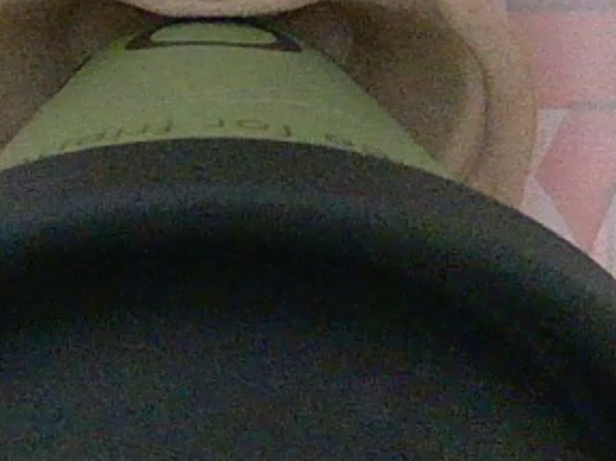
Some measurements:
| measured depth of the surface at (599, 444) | 3 in |
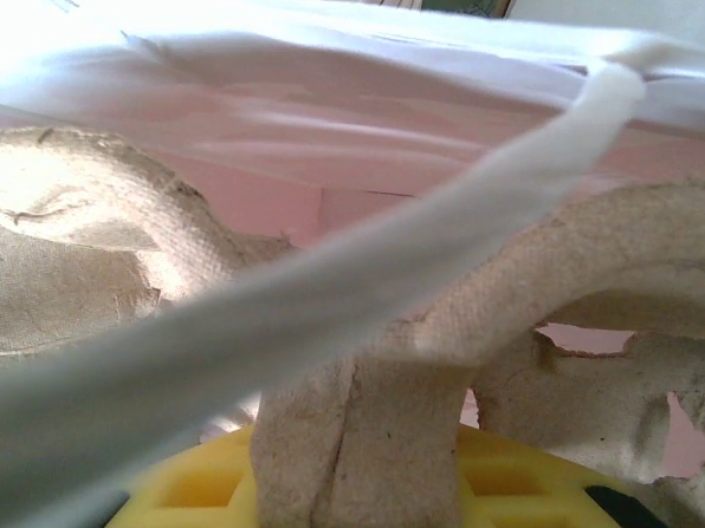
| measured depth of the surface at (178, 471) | 3 in |
